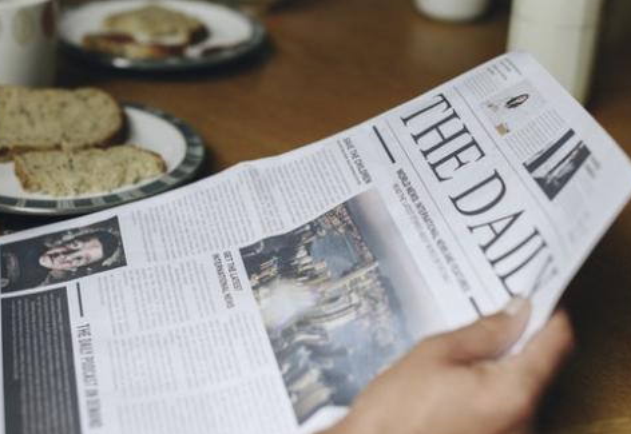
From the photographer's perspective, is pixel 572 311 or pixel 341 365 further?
pixel 572 311

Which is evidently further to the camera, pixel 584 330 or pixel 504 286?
pixel 584 330

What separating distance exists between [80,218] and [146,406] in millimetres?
225

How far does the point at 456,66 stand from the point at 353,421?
0.75 metres

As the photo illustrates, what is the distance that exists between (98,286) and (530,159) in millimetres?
323

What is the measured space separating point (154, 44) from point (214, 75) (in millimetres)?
82

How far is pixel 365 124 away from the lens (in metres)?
0.70

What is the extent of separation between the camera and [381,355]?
52 centimetres

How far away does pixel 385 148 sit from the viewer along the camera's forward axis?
2.21ft

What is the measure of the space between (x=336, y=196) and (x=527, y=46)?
1.42 feet

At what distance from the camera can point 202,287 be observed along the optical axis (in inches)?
23.9

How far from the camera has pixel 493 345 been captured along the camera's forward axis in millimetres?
484

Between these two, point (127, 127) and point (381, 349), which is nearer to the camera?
point (381, 349)

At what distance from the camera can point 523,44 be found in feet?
3.21

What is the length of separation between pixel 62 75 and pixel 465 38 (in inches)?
22.2

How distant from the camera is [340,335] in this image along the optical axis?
55cm

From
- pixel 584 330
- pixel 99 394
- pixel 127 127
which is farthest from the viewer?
pixel 127 127

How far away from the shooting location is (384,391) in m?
0.46

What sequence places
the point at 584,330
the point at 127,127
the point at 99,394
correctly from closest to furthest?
the point at 99,394, the point at 584,330, the point at 127,127

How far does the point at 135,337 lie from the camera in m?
0.56

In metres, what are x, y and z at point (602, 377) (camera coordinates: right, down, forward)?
(0.20, 0.11, 0.58)

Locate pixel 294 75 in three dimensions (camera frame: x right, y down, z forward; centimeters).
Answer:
(-3, -18, 106)

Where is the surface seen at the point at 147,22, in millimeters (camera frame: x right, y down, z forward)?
(-217, -253, 1080)
